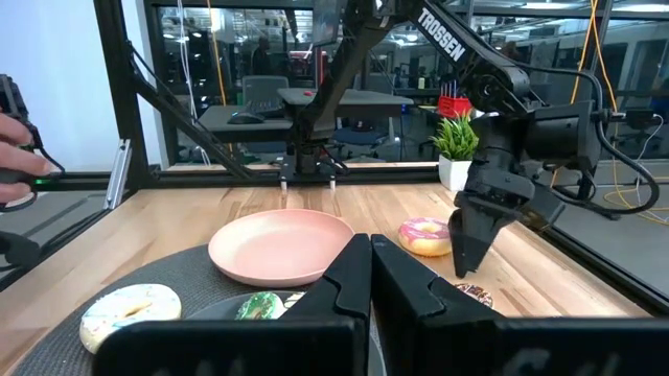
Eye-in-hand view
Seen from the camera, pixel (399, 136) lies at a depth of 346.7 cm.
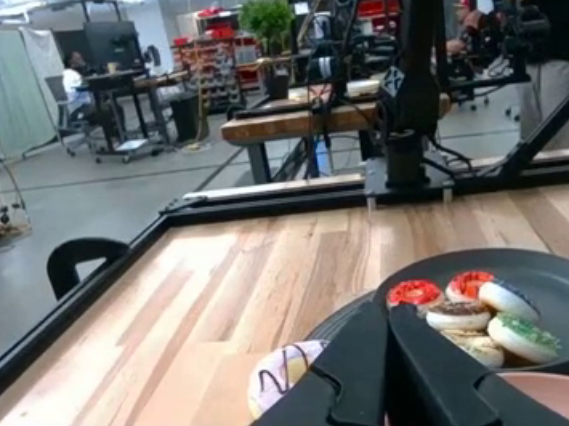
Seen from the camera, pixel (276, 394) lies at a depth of 33.6 cm.
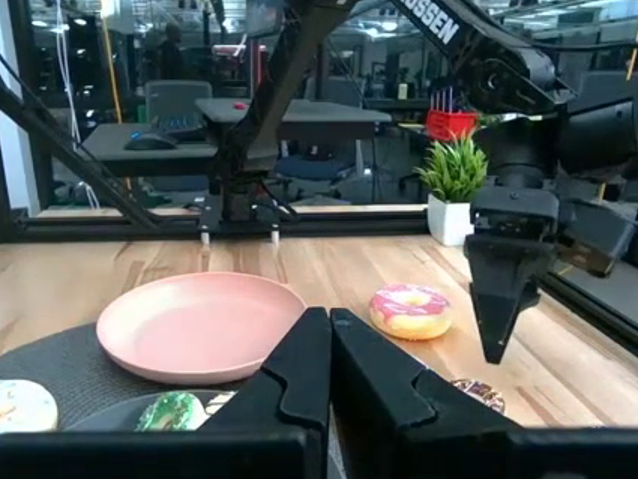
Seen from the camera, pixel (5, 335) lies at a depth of 45.5 cm.
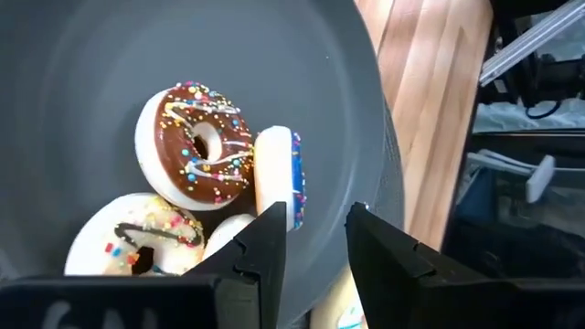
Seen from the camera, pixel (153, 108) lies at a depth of 10.0 cm.
